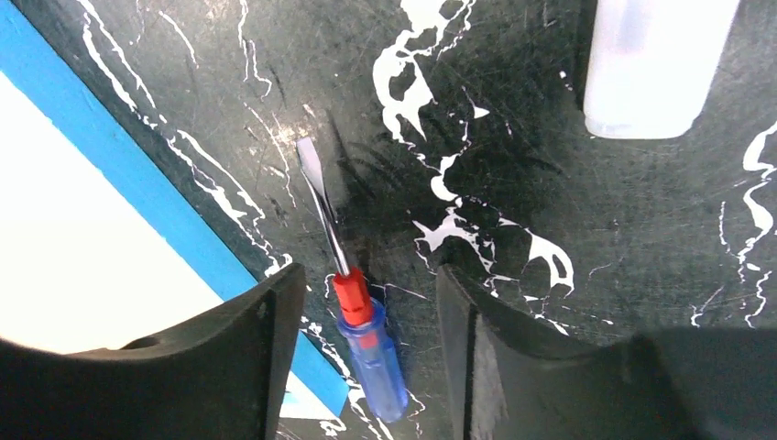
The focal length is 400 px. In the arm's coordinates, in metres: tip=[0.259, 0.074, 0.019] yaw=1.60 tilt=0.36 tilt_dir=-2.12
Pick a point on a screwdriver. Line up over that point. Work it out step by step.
Screwdriver: pixel (363, 312)
Where the gripper would land: (376, 254)
Offset right in the picture ≈ -0.003 m
Offset up in the picture ≈ -0.022 m
Picture right, in the arm's axes = (cos(yaw), sin(yaw)) = (cos(1.60), sin(1.60)) = (-0.029, 1.000)
Picture up, in the arm's axes = (-sin(yaw), cos(yaw)) = (-1.000, -0.029)
Move = offset right × picture right + offset up × picture up = -0.003 × (-0.029, 1.000) + (-0.022) × (-1.000, -0.029) = (0.022, -0.002) m
Goal = tip + move = (0.259, 0.074) + (0.022, -0.002) = (0.281, 0.072) m
Distance to move = √(0.022² + (-0.002)²) = 0.022 m
Lined up to begin with (within 0.02 m)? 0.022 ≥ 0.02, so no
